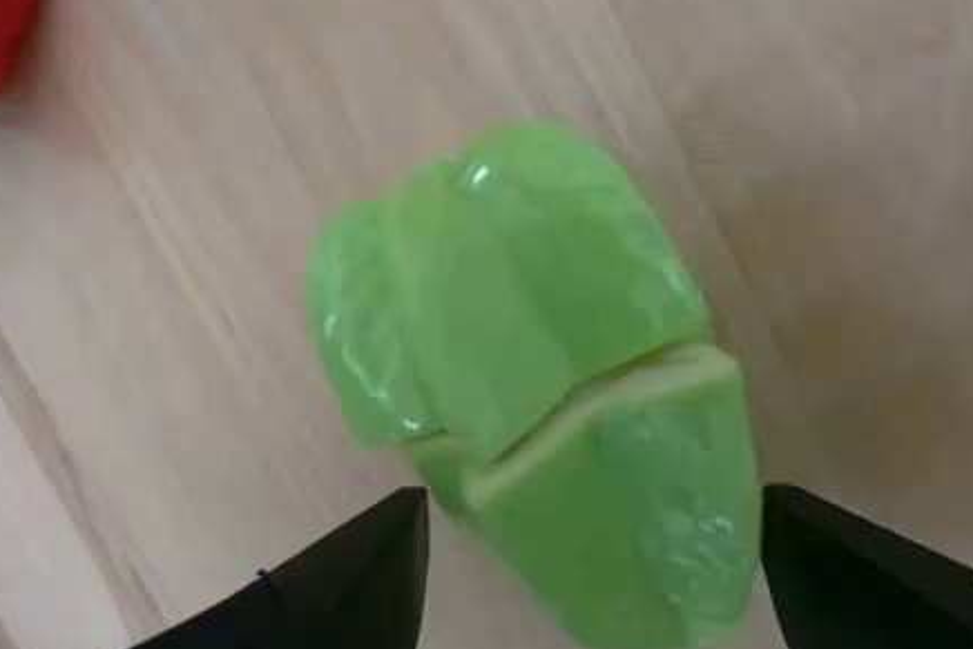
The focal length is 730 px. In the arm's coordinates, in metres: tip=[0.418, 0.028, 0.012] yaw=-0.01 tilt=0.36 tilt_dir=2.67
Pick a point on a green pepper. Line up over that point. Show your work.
Green pepper: at (532, 378)
Where the gripper would land: (592, 515)
Gap right in the image: about -0.002 m
Gap up in the image: about 0.025 m
Image right, in the arm's axes = (cos(yaw), sin(yaw)) = (cos(-0.01), sin(-0.01)) = (1.000, -0.010)
Image up, in the arm's axes = (-sin(yaw), cos(yaw)) = (0.010, 1.000)
Move = gap right * image right + gap up * image up = -0.002 * (1.000, -0.010) + 0.025 * (0.010, 1.000) = (-0.002, 0.025) m
Goal = tip + move = (0.418, 0.028) + (-0.002, 0.025) = (0.416, 0.053) m
Distance to move = sqrt((-0.002)^2 + 0.025^2) = 0.025 m
Lined up to begin with (within 0.02 m)? 0.025 >= 0.02, so no
